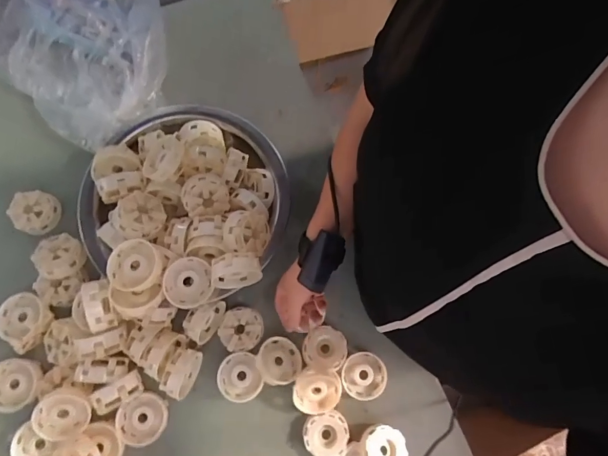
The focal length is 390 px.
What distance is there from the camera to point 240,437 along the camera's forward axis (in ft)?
1.968

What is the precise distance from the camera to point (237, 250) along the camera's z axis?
1.835ft

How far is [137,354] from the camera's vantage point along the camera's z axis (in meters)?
0.563

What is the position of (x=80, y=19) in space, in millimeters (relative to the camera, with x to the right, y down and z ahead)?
(-380, -356, 661)

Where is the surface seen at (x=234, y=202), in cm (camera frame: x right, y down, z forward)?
(-10.4, -3.9, 59.2)

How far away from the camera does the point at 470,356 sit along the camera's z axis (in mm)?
284

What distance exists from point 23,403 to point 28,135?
476mm

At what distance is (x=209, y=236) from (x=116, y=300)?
0.144 m

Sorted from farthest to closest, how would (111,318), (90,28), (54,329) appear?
(90,28) → (54,329) → (111,318)

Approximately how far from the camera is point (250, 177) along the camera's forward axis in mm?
612

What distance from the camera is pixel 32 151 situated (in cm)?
77.1

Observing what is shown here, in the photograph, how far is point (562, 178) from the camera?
189mm

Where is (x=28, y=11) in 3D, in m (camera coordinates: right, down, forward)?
(-0.458, -0.362, 0.648)

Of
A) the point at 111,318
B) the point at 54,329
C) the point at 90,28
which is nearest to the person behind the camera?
the point at 111,318

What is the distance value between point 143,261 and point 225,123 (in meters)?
0.248

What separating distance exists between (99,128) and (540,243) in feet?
2.176

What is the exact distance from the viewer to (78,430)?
1.849 ft

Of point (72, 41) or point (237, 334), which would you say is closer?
point (237, 334)

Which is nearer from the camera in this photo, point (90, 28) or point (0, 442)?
point (0, 442)

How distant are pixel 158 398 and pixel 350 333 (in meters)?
0.303

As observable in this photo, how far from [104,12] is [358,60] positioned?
0.913 m

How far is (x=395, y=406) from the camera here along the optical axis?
610 millimetres

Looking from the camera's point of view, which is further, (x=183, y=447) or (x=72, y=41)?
(x=72, y=41)
